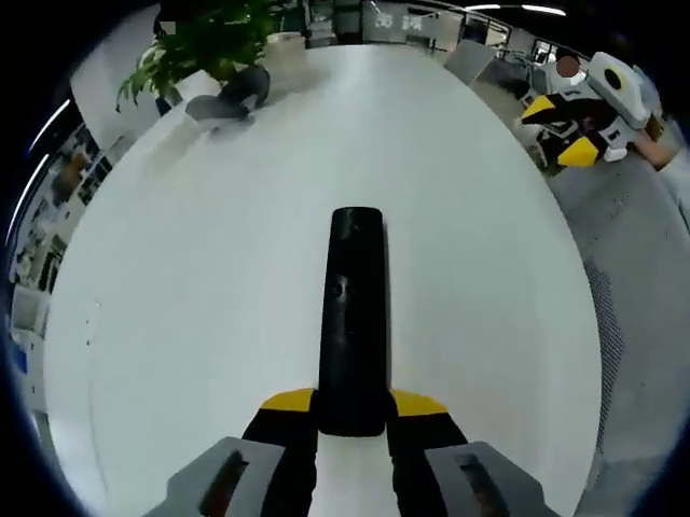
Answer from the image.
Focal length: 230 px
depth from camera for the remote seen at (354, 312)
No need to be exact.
13 centimeters
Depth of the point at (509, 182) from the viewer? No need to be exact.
20 centimeters
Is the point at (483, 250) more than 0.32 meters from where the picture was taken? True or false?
false
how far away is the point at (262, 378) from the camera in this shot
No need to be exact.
13 centimeters
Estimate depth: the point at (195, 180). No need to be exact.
22 centimeters
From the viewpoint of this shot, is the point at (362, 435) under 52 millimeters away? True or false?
false
